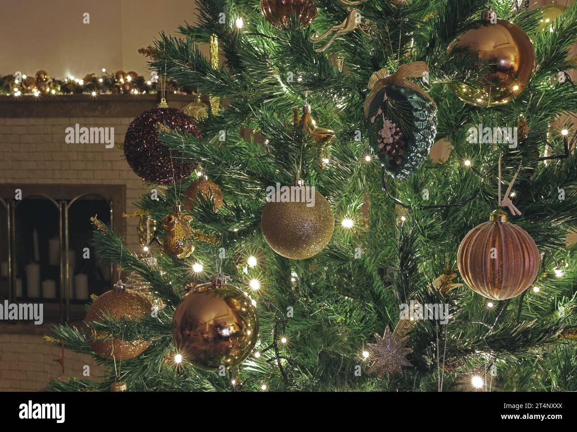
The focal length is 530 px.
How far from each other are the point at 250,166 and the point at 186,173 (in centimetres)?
22

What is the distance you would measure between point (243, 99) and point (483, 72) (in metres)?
0.43

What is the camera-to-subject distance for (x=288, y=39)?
34.1 inches

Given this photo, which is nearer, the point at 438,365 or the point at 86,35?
the point at 438,365

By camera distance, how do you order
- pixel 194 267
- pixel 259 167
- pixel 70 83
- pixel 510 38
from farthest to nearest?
1. pixel 70 83
2. pixel 194 267
3. pixel 259 167
4. pixel 510 38

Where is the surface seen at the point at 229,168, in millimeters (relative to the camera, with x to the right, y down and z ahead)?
(-101, -82, 920)

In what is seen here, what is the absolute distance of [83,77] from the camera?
11.3 feet

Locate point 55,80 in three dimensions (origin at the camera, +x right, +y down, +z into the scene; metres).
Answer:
(-1.47, -0.86, 3.39)

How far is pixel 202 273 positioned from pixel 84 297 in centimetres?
264

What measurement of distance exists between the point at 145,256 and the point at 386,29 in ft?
2.68

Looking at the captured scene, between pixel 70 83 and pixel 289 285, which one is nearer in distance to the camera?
pixel 289 285

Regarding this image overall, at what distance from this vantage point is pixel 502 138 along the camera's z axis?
0.87 m

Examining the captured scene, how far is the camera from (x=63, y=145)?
3.39m

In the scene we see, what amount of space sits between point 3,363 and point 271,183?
3315 millimetres

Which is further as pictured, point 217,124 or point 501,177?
point 217,124

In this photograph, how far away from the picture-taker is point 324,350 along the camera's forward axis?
998mm

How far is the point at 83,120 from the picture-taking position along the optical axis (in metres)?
3.31

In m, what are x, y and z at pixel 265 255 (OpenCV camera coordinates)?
(-0.05, 0.08, 1.12)

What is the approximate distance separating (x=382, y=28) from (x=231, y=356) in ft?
1.92

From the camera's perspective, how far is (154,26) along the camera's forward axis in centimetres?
349

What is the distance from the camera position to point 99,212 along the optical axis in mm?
3556

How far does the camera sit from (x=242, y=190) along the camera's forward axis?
3.37 feet

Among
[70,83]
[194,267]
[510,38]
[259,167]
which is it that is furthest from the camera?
[70,83]
